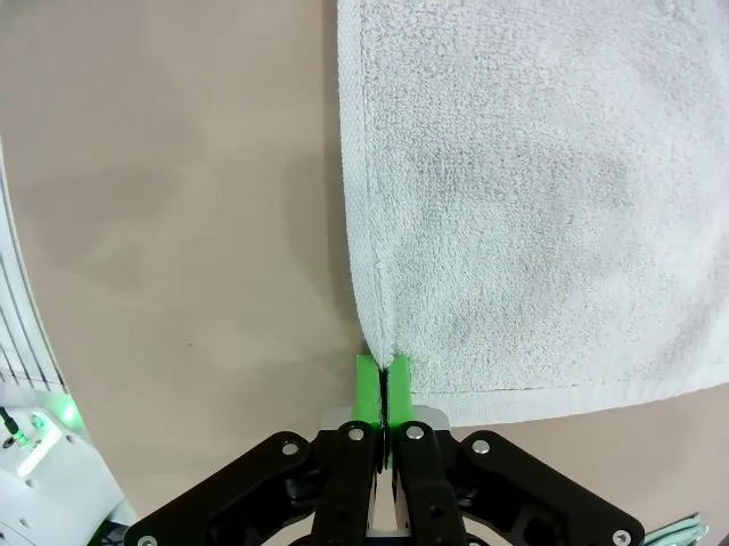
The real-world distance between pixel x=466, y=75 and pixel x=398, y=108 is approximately 2.4 cm.
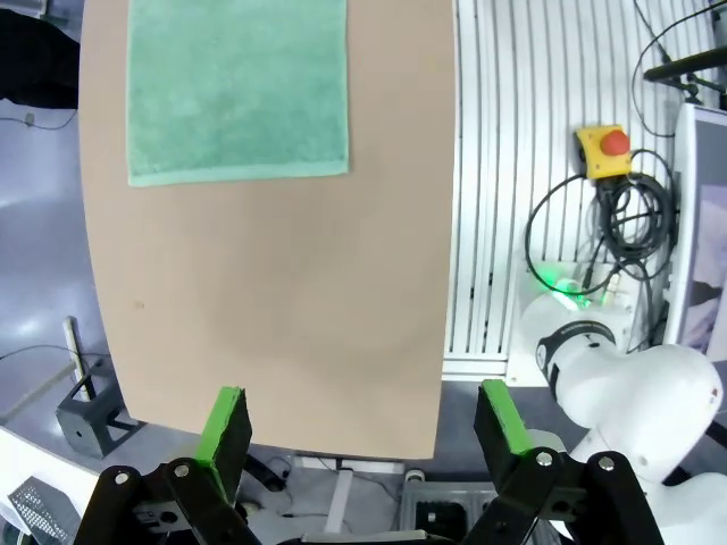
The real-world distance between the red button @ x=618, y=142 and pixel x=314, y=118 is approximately 42.9 cm.
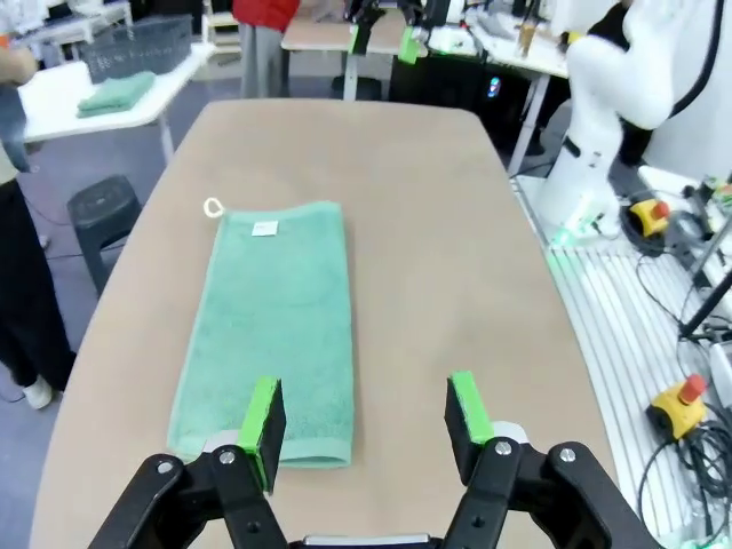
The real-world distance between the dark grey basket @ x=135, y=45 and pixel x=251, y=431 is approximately 122.3 cm.
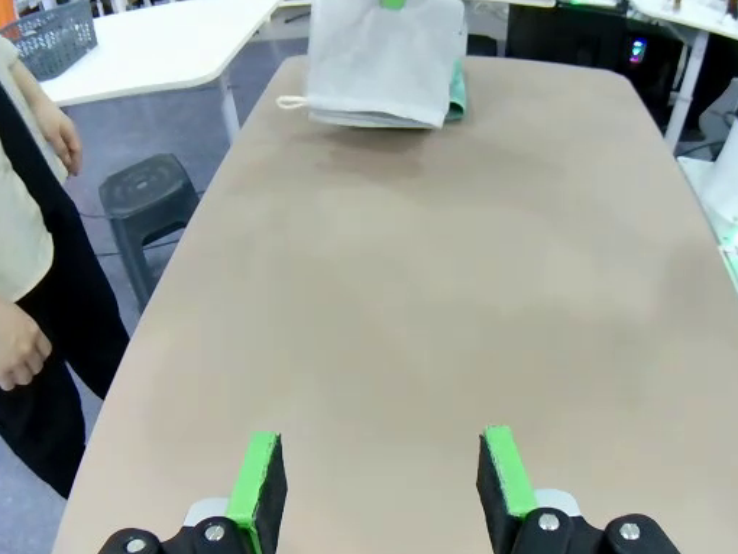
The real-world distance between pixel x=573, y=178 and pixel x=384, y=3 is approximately 30.0 cm.
